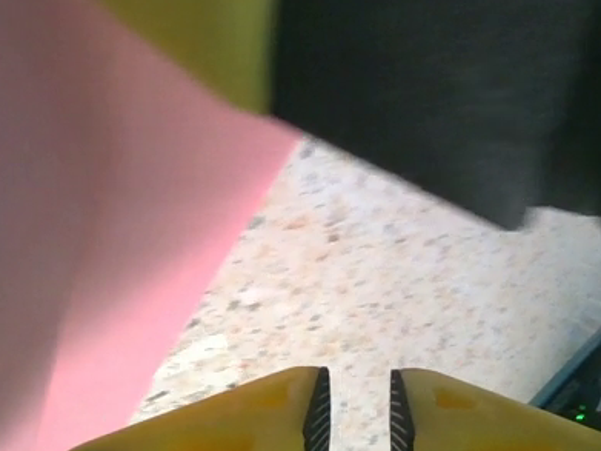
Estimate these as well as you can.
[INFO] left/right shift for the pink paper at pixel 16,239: Left 5.0 cm.
